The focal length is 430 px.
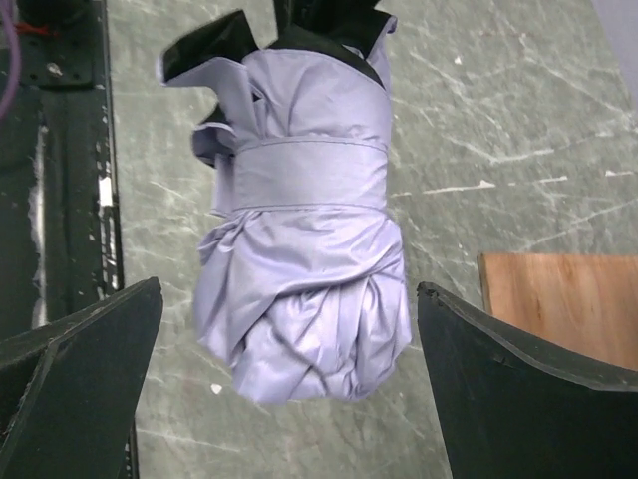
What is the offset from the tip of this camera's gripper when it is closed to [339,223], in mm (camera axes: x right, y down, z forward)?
(19, -24, 12)

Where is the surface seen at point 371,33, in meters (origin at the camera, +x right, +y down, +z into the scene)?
(0.022, -0.086, 0.180)

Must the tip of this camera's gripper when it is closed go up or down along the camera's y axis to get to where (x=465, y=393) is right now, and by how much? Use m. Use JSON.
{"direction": "down", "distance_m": 0.019}

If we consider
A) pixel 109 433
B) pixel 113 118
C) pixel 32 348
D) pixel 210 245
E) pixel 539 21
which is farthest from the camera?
pixel 539 21

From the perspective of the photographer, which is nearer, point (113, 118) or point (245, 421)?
point (245, 421)

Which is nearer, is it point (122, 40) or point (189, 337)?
point (189, 337)

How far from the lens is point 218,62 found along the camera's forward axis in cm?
17.7

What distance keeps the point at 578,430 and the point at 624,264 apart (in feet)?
1.919

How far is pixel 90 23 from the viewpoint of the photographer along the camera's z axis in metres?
0.457

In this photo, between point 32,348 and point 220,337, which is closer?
point 32,348

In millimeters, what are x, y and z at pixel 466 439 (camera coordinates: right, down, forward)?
(35, 48, 105)

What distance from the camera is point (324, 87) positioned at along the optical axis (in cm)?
17.2

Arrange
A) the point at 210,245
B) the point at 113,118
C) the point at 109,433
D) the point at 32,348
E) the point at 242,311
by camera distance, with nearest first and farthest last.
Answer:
the point at 32,348
the point at 109,433
the point at 242,311
the point at 210,245
the point at 113,118

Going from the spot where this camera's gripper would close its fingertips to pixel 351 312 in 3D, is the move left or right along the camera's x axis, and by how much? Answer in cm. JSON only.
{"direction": "right", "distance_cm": 2.3}

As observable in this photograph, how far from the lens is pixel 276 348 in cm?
14.9

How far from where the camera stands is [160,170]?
1.448ft

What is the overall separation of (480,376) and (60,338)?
0.091m

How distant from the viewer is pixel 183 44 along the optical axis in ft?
0.621

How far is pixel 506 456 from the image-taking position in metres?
0.084

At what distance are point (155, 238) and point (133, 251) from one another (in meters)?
0.024

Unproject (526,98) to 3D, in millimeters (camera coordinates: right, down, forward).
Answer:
(281, -191, 592)

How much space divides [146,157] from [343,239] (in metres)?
0.350

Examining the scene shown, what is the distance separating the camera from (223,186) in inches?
7.67

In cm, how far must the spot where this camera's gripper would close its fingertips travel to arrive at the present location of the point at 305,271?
1.0

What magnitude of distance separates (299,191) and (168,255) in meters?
0.291

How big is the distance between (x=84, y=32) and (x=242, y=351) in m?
0.455

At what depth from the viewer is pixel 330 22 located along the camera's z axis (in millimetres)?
191
